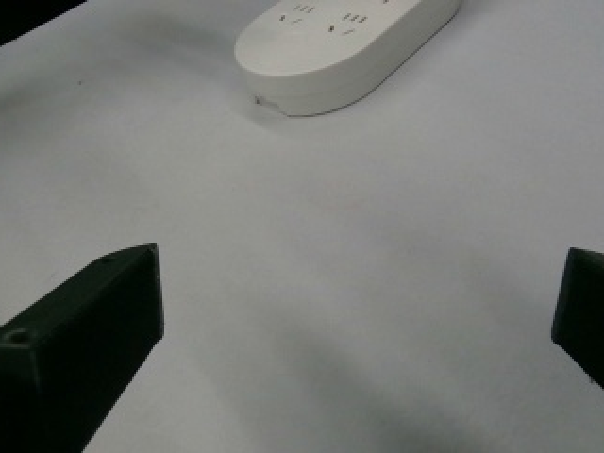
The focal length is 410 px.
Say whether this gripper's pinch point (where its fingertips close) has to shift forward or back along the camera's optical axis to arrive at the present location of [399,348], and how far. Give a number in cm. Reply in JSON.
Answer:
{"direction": "forward", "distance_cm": 4.1}

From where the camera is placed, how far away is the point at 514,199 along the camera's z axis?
6.95 inches

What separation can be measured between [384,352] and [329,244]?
5.6 cm

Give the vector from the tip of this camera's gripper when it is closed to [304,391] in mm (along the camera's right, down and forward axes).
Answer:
(-11, 55, 41)

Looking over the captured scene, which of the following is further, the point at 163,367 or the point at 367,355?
the point at 163,367

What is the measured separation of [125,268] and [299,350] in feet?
0.32

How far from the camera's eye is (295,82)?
0.23 meters

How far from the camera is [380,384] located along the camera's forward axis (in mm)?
147

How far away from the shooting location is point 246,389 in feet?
0.53

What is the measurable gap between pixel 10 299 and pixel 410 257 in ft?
0.70

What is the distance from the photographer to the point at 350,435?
140 mm

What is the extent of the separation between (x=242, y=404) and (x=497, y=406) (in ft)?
0.30

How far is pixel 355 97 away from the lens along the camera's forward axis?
0.794 feet

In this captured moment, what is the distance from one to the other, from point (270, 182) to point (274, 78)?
2.36 inches

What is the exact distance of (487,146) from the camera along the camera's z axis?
198mm

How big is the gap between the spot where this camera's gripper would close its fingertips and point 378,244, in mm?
74

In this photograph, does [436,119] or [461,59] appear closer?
[436,119]

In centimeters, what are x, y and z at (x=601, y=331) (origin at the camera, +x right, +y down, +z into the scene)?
(5.6, 2.0, 7.5)

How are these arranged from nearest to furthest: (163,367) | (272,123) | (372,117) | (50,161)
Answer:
(163,367) → (372,117) → (272,123) → (50,161)

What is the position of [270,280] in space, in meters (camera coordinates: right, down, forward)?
(-0.014, 0.024, 0.188)

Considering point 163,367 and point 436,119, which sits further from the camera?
point 436,119

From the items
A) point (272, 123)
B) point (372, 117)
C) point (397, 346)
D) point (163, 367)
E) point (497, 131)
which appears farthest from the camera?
point (272, 123)

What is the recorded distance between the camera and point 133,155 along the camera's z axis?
27.8 centimetres

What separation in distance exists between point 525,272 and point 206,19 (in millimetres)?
348

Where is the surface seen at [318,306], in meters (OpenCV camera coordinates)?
(0.007, 0.034, 0.173)

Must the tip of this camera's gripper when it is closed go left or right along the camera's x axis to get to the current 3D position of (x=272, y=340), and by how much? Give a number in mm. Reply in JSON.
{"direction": "left", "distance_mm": 24}

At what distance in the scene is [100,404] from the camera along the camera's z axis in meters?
0.07
